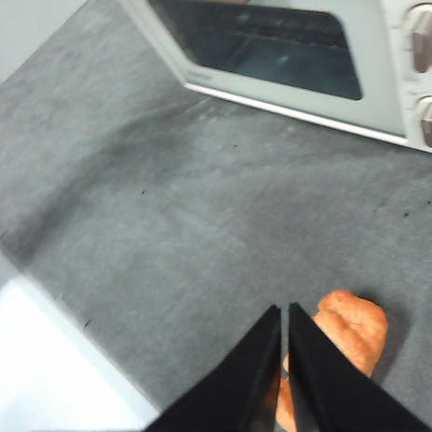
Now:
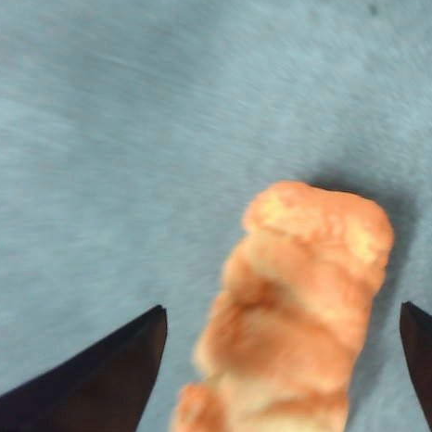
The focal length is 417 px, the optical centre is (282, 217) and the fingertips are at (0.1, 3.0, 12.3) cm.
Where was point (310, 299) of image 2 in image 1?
[339, 343]
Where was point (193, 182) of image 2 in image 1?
[297, 283]
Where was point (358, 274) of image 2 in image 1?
[364, 338]
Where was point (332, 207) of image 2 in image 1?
[359, 305]
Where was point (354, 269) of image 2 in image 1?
[363, 335]
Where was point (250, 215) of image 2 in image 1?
[321, 303]
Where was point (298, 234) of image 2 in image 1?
[341, 314]
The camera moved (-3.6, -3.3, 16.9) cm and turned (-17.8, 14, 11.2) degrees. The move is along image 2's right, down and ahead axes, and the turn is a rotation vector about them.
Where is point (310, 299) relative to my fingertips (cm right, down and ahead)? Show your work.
Match in image 1: (339, 343)
Lens distortion: small
With the camera's turn undone = (339, 343) rotated by (17.8, -14, -11.2) degrees = (246, 207)
Parallax in y = 207 - 299 = -92 px
Pixels from centre = 207 - 217 = -10 px
Depth = (focal length * move down - pixels from centre * move ahead) / parallax = (417 * (-3.3) - (-10) * 16.9) / (-92) = (-1376.1 - (-169)) / (-92) = -1207.1 / (-92) = 13.1 cm
Right of the camera = (x - centre x) * depth / focal length = (310 - 282) * 13.1 / 417 = 0.9 cm
Down from the camera = (y - centre y) * depth / focal length = (299 - 217) * 13.1 / 417 = 2.6 cm
Offset = (right, down, depth) - fingertips = (0.9, 2.6, 13.1) - (0.1, 3.0, 12.3) = (0.8, -0.4, 0.8) cm
Is that point where the fingertips would close? maybe
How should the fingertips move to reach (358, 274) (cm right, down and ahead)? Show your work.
Match in image 1: (364, 338)
Lens distortion: small
With the camera's turn undone = (364, 338) rotated by (17.8, -14, -11.2) degrees = (268, 197)
Parallax in x = 268 - 358 = -90 px
Pixels from centre = 268 - 282 = -14 px
Depth = (focal length * move right - pixels from centre * move ahead) / parallax = (417 * (-3.6) - (-14) * 16.9) / (-90) = (-1501.2 - (-236.6)) / (-90) = -1264.6 / (-90) = 14.1 cm
Right of the camera = (x - centre x) * depth / focal length = (358 - 282) * 14.1 / 417 = 2.6 cm
Down from the camera = (y - centre y) * depth / focal length = (274 - 217) * 14.1 / 417 = 1.9 cm
Offset = (right, down, depth) - fingertips = (2.6, 1.9, 14.1) - (0.1, 3.0, 12.3) = (2.5, -1.1, 1.8) cm
Is that point where the fingertips would close? no
